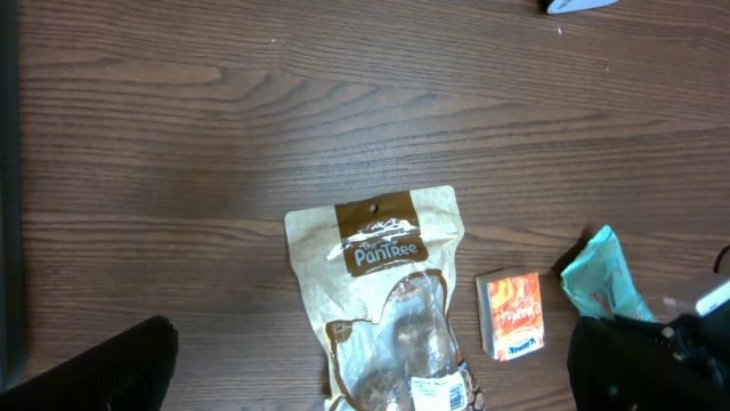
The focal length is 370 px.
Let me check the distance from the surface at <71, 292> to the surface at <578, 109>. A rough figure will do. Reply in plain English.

They're about 478mm apart.

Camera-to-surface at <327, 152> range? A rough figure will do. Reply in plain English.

Depth: 320mm.

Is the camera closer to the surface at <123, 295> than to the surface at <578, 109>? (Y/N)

Y

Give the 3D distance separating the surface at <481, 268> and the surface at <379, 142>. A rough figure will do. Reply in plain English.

My estimate is 155mm.

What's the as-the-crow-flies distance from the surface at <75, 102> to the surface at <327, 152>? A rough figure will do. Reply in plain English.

approx 197mm

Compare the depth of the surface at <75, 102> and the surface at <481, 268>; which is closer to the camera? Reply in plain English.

I'd say the surface at <75, 102>.

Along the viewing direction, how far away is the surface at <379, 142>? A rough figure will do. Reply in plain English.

It's roughly 328mm from the lens.

